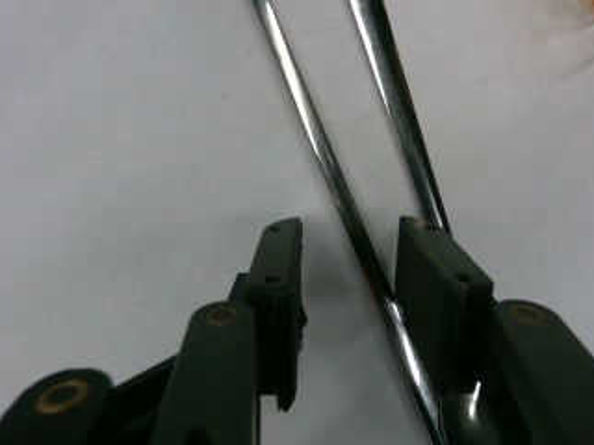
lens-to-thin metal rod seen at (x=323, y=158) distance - 10.9 centimetres
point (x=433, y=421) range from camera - 11.7 centimetres
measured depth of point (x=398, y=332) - 11.4 centimetres
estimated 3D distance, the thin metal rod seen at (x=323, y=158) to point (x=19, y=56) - 8.3 centimetres
